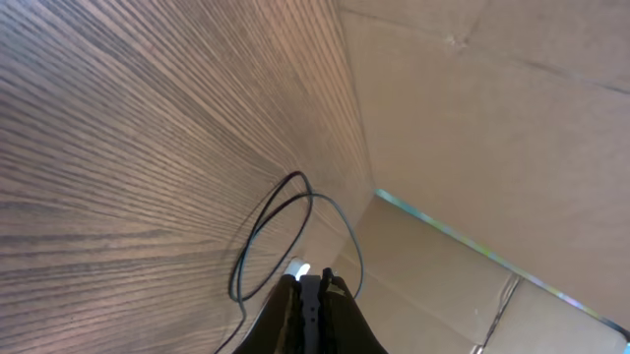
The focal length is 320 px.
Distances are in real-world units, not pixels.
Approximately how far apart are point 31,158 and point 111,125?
3.9cm

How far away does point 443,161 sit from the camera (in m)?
0.513

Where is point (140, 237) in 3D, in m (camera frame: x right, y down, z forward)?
(-0.129, 0.044, 0.234)

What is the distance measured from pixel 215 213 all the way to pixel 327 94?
7.43 inches

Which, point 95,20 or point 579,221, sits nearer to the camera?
point 95,20

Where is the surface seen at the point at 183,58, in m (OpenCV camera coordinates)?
(-0.081, -0.073, 0.194)

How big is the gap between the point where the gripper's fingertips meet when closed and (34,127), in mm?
149

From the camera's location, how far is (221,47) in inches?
8.46

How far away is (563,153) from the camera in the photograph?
0.330m

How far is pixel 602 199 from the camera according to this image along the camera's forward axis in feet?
1.182

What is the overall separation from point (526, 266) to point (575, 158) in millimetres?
541

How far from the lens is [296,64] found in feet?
0.979

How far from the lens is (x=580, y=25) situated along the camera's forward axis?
206 mm

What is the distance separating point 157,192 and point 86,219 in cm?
4.8

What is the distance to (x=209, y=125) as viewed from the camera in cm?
24.0

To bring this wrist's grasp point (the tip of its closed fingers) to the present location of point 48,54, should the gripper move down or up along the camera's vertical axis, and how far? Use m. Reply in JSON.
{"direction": "up", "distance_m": 0.087}

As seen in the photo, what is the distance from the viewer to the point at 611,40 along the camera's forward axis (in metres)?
0.205

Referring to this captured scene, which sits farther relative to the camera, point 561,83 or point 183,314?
point 183,314

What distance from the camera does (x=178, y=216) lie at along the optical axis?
0.260 m

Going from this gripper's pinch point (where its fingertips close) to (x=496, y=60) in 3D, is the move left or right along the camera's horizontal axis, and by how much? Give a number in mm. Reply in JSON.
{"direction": "right", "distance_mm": 154}

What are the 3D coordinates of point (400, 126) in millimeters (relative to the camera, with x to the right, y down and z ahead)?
(127, -77, 483)

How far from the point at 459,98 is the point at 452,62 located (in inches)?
2.19

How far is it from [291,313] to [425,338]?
926 mm

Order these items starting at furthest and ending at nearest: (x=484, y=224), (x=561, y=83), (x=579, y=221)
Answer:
(x=484, y=224), (x=579, y=221), (x=561, y=83)

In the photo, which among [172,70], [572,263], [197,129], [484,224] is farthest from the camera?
[484,224]

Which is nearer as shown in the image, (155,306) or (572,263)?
(155,306)

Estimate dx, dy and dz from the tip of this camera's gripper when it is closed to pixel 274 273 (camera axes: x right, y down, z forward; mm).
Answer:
(-69, 127, 439)
